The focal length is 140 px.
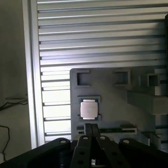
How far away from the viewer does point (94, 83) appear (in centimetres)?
34.4

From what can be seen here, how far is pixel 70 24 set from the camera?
34.8 cm

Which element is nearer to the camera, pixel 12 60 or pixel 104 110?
pixel 104 110

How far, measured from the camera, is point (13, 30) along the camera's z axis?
115.2cm

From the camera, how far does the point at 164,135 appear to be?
35.5 cm

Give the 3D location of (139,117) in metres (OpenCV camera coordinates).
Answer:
(0.141, 0.084, 0.349)

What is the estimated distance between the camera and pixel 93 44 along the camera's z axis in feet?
1.148

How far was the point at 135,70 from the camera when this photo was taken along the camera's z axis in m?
0.347

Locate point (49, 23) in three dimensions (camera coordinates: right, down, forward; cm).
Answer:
(-8.7, -15.3, 34.6)

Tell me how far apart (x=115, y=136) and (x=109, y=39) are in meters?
0.238

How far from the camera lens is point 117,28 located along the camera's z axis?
35.0cm

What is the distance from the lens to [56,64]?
0.348 metres

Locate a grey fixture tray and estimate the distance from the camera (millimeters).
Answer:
(116, 105), 346 millimeters

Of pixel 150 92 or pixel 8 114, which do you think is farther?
pixel 8 114

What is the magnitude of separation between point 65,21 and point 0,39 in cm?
106.6

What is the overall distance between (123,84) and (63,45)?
175mm

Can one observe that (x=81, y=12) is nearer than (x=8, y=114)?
Yes

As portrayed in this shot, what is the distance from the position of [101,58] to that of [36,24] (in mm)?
184
